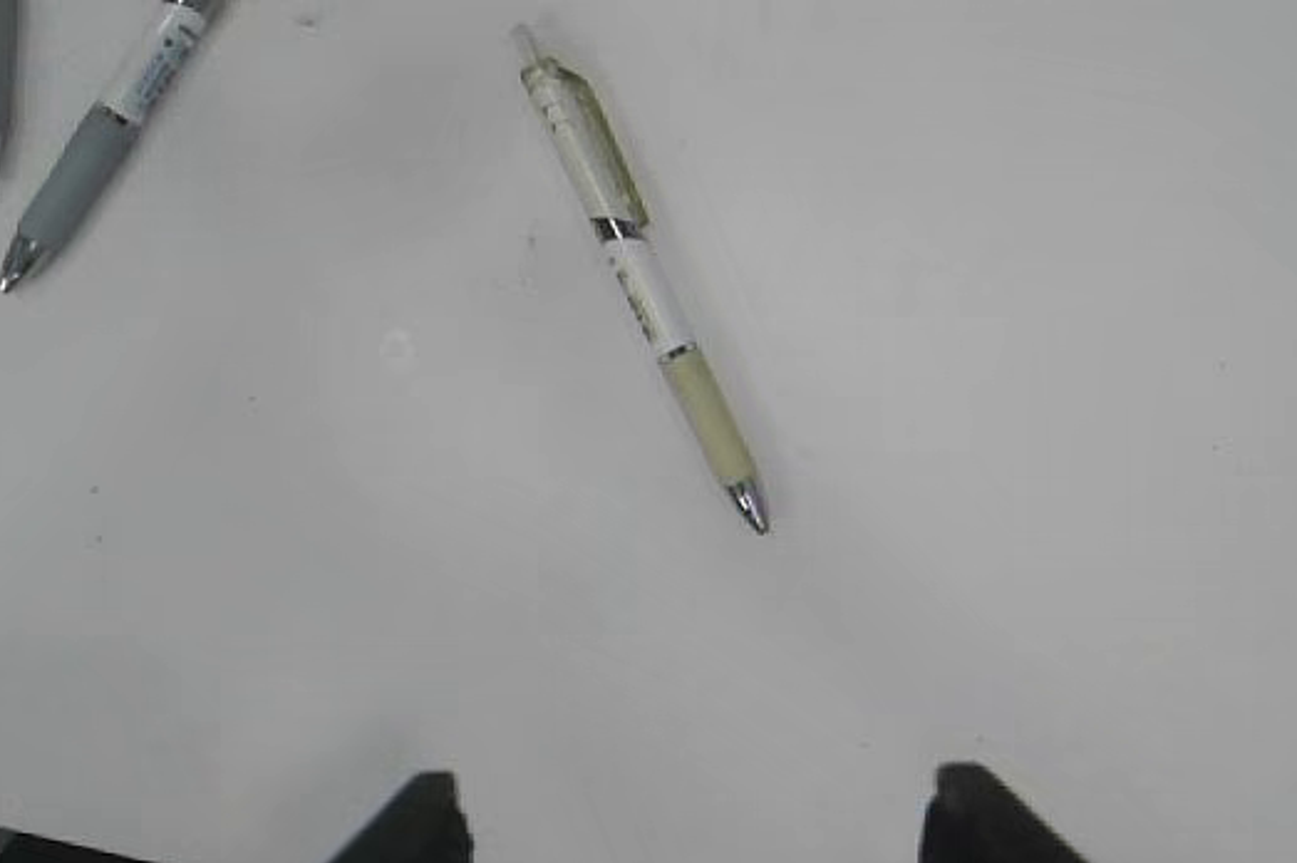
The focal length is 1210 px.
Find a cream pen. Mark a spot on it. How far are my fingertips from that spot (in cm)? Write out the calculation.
Where the fingertips would meet: pixel (689, 804), depth ≈ 12.1 cm
Cream pen: pixel (643, 274), depth ≈ 32.7 cm
Forward = object depth - fingertip depth = 32.7 - 12.1 = 20.6 cm
Right of the fingertips ≈ -1.4 cm
Down from the fingertips ≈ -9.9 cm
Distance = √(forward² + right² + down²) = √(20.6² + (-1.4)² + (-9.9)²) = 22.9 cm
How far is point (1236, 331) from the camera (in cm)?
33.9
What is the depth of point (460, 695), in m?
0.34
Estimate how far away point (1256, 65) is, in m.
0.34
